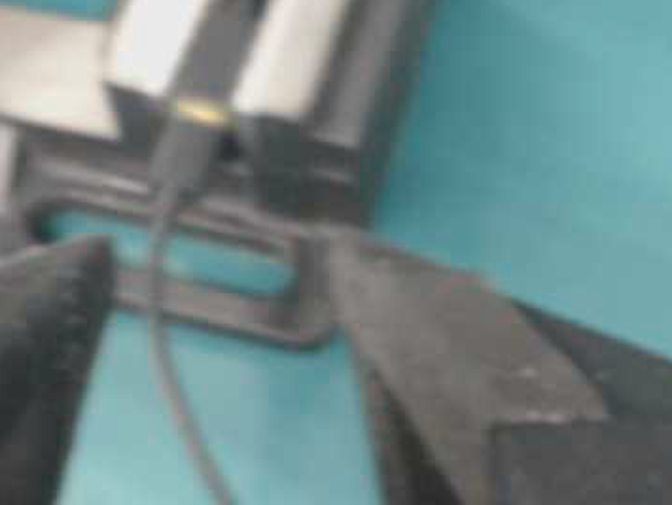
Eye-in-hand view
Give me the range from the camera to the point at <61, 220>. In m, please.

Roughly 0.307 metres from the viewpoint.

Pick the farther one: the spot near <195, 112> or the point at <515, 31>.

Looks like the point at <515, 31>.

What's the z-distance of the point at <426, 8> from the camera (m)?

I'd estimate 0.338 metres.

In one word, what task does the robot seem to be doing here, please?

Plugging

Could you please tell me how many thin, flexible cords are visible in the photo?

Just one.

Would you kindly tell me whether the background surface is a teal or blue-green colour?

Yes, the background surface is teal.

